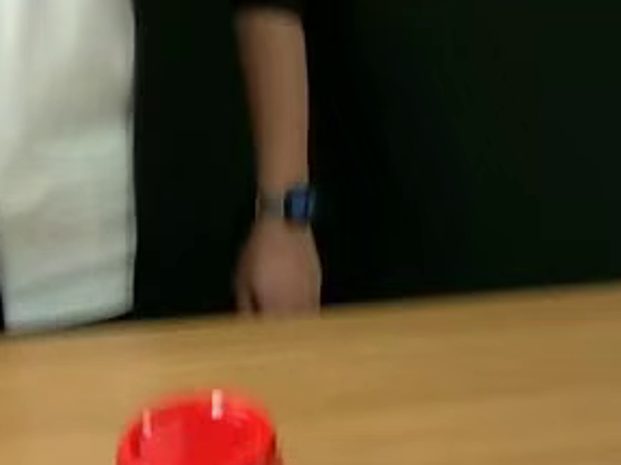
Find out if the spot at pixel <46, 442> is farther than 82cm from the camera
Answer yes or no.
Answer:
no
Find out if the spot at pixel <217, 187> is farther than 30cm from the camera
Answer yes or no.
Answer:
yes
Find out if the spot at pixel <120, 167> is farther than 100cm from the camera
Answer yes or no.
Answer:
no
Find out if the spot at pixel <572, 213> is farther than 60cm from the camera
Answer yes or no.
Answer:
yes
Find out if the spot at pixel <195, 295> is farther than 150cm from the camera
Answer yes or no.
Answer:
no
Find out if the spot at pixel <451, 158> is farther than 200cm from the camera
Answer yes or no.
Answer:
no
